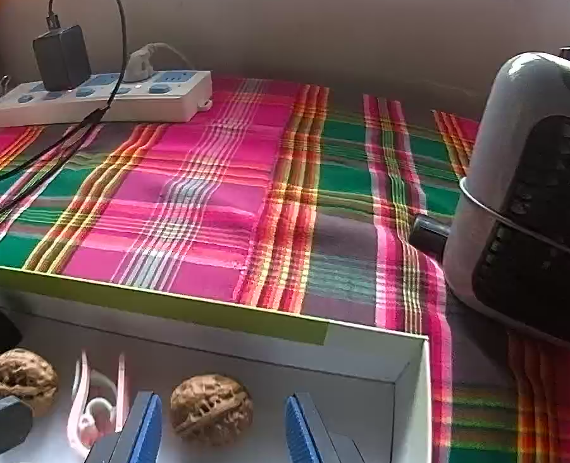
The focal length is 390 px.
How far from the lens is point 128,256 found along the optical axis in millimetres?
197

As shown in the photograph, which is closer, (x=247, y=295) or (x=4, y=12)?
(x=247, y=295)

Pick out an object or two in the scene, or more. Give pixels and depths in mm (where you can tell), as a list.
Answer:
- pink clip (97,406): 119 mm
- white power strip (103,99): 314 mm
- grey heater (565,197)

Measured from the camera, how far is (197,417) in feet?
0.373

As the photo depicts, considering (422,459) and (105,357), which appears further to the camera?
(105,357)

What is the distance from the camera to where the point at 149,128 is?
0.310 m

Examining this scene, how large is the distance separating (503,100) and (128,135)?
275 mm

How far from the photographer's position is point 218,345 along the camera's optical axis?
151 millimetres

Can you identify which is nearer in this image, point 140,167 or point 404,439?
point 404,439

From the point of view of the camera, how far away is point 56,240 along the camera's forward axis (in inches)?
8.02

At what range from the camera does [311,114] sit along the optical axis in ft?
1.131

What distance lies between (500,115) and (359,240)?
107mm

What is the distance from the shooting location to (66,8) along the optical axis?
40.4 cm

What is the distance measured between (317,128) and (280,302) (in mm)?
190

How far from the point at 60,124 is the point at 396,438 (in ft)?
1.247

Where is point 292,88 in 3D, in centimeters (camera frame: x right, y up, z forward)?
(1.2, 15.2, 39.5)

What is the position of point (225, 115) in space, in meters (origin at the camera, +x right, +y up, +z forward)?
(-0.049, 0.105, 0.335)

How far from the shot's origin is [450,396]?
151 millimetres
